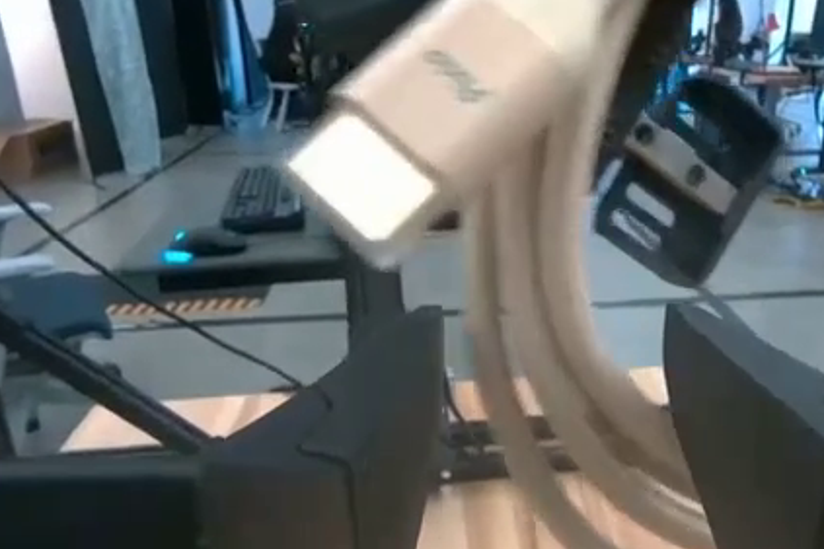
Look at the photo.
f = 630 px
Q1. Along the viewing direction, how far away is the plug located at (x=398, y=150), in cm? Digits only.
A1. 7.3

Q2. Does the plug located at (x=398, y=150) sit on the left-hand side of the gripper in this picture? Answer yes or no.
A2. yes

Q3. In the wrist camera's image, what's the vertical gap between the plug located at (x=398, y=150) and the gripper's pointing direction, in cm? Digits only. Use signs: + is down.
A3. -3.8

